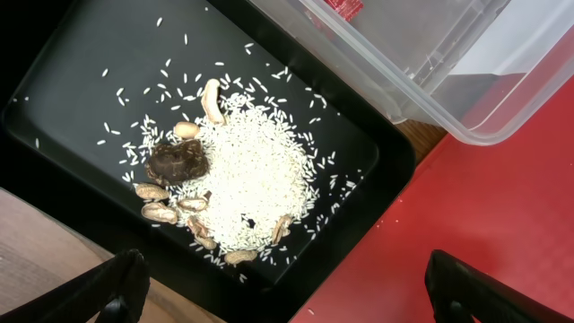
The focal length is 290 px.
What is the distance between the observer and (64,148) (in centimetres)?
21.6

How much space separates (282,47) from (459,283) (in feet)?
0.574

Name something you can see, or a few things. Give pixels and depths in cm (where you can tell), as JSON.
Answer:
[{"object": "red-and-white wrapper", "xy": [345, 7]}, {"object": "food scraps", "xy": [235, 184], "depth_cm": 23.0}]

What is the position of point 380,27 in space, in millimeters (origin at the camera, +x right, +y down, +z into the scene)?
(71, -102, 219)

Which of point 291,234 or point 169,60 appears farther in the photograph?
point 291,234

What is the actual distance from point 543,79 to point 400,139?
0.269 feet

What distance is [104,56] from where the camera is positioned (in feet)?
0.676

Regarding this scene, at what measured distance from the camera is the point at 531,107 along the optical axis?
133 mm

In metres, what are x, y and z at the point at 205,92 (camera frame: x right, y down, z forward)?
(-0.060, -0.051, 0.214)

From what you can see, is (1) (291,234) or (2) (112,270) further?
(1) (291,234)

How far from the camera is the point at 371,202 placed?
0.224 meters

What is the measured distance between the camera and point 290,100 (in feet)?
0.735

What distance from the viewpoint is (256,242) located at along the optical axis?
0.245 m

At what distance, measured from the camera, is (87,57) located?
0.205 meters

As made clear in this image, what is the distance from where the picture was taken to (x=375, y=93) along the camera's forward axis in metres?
0.224

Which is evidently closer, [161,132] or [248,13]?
[248,13]

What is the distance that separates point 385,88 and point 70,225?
0.240 m

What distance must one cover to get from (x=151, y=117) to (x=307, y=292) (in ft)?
0.579
